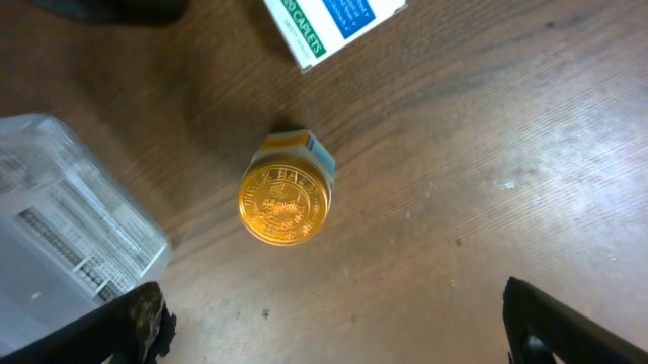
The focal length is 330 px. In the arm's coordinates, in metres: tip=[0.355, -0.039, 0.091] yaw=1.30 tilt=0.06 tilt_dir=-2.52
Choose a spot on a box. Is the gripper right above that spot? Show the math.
Box: at (320, 24)
Spot straight below the gripper: (327, 218)
Gap right in the picture ≈ -0.003 m
Gap up in the picture ≈ 0.076 m
Picture right, in the arm's axes = (cos(yaw), sin(yaw)) = (cos(1.30), sin(1.30)) = (0.267, 0.964)
Picture up, in the arm's axes = (-sin(yaw), cos(yaw)) = (-0.964, 0.267)
Move = gap right * picture right + gap up * picture up = -0.003 * (0.267, 0.964) + 0.076 * (-0.964, 0.267) = (-0.074, 0.017) m
New position = tip + move = (0.355, -0.039) + (-0.074, 0.017) = (0.281, -0.022) m
Length of the move = sqrt((-0.074)^2 + 0.017^2) = 0.076 m
Lined up (within 0.02 m)? 0.076 >= 0.02, so no
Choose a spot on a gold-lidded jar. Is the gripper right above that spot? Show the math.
Gold-lidded jar: at (289, 178)
Spot straight below the gripper: (327, 218)
Gap right in the picture ≈ -0.016 m
Gap up in the picture ≈ 0.019 m
Picture right, in the arm's axes = (cos(yaw), sin(yaw)) = (cos(1.30), sin(1.30)) = (0.267, 0.964)
Picture up, in the arm's axes = (-sin(yaw), cos(yaw)) = (-0.964, 0.267)
Move = gap right * picture right + gap up * picture up = -0.016 * (0.267, 0.964) + 0.019 * (-0.964, 0.267) = (-0.023, -0.010) m
New position = tip + move = (0.355, -0.039) + (-0.023, -0.010) = (0.332, -0.049) m
Length of the move = sqrt((-0.023)^2 + (-0.010)^2) = 0.025 m
Lined up (within 0.02 m)? 0.025 >= 0.02, so no
